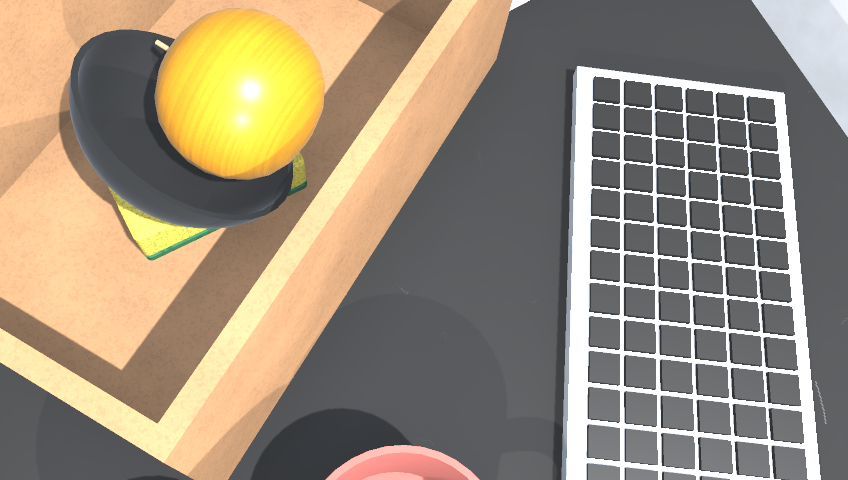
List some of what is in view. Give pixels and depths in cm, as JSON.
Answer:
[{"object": "keyboard", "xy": [683, 286], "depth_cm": 42.9}]

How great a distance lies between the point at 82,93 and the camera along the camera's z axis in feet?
1.178

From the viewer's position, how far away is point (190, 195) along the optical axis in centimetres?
39.2

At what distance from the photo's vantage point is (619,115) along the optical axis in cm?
46.8

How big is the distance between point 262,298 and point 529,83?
0.259m

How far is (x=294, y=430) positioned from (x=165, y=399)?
2.62 inches

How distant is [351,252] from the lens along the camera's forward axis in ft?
1.273

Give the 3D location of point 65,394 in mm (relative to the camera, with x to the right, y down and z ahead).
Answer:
(-128, 55, 282)

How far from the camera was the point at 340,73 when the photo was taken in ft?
1.577

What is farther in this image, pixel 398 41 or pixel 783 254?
pixel 398 41

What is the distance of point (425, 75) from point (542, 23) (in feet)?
0.637

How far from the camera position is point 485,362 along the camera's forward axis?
1.383ft

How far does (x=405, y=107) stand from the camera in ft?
1.116

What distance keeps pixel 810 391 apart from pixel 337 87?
31.3 cm

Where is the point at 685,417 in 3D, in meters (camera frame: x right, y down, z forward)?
(0.133, 0.090, 0.401)

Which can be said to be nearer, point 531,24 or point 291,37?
point 291,37

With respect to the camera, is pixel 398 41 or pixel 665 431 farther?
pixel 398 41

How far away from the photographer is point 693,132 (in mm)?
468
